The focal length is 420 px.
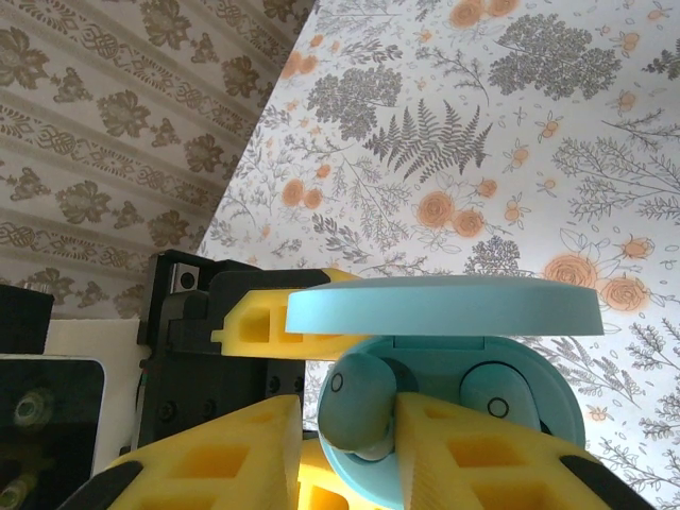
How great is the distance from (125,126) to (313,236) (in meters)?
0.328

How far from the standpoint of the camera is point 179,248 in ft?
2.410

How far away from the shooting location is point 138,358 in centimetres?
13.8

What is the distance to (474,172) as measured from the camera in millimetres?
428

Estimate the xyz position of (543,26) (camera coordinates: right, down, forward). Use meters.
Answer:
(0.205, -0.234, 0.420)

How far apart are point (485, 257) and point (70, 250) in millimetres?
581

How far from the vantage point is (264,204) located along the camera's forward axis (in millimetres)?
606

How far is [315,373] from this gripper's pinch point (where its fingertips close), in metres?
0.408

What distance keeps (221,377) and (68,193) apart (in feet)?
1.871

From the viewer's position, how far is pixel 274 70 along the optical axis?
2.383 ft

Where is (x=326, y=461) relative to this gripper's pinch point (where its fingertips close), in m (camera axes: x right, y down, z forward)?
(-0.006, 0.021, 0.019)

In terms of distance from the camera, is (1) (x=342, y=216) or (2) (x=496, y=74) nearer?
(2) (x=496, y=74)

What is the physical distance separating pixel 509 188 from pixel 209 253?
45.5 centimetres

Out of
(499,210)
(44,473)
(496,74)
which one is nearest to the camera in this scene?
(44,473)

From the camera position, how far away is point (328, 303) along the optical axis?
7.1 centimetres

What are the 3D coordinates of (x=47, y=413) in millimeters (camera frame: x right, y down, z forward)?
(-71, 38, 99)

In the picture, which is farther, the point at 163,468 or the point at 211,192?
the point at 211,192

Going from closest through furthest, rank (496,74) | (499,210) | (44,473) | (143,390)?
(44,473) → (143,390) → (499,210) → (496,74)

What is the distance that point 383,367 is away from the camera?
9.3 centimetres

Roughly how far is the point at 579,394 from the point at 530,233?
0.144 meters

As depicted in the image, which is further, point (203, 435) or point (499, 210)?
point (499, 210)

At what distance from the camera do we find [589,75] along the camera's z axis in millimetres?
384

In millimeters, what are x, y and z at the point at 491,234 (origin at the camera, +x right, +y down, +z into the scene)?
(145, -20, 404)

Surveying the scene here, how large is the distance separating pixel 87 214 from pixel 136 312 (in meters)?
0.201

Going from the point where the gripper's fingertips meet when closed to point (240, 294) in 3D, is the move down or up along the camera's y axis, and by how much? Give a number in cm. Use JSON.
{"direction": "up", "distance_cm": 2.3}

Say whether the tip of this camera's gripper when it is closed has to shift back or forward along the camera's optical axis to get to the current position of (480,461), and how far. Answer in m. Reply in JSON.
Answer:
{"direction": "back", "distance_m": 0.021}

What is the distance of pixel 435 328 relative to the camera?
63mm
